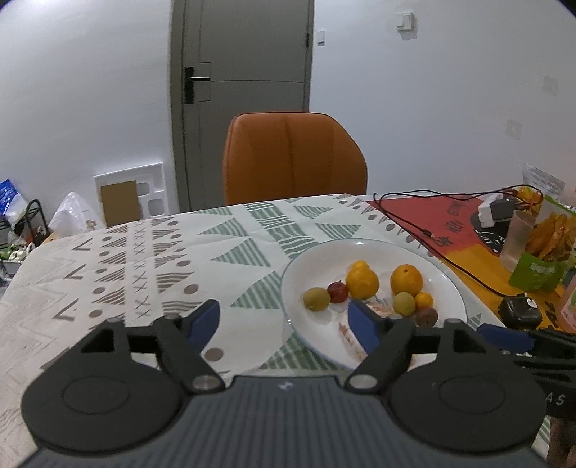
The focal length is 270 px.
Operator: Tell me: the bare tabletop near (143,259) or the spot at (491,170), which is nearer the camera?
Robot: the bare tabletop near (143,259)
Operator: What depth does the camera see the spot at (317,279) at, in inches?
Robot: approx. 12.1 in
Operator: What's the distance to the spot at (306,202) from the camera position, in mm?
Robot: approx. 530 mm
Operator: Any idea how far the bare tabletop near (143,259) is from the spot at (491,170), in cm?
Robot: approx. 93.3 cm
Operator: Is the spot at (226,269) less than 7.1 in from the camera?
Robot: no
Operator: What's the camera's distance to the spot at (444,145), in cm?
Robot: approx. 79.5 cm
